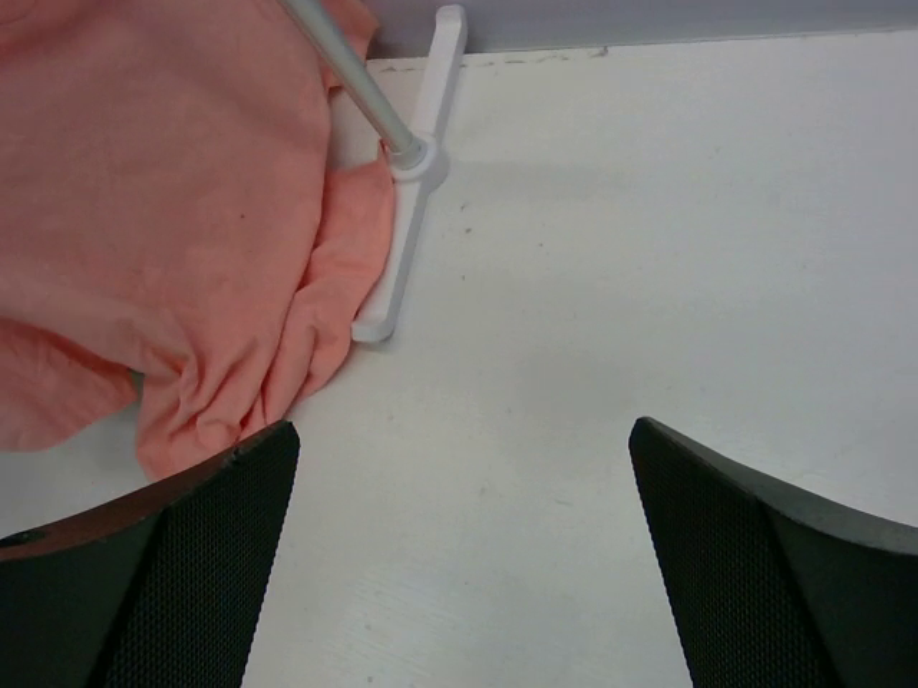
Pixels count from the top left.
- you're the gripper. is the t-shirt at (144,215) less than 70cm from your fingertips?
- yep
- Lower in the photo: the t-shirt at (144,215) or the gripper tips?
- the gripper tips
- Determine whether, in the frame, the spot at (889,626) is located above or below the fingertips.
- below
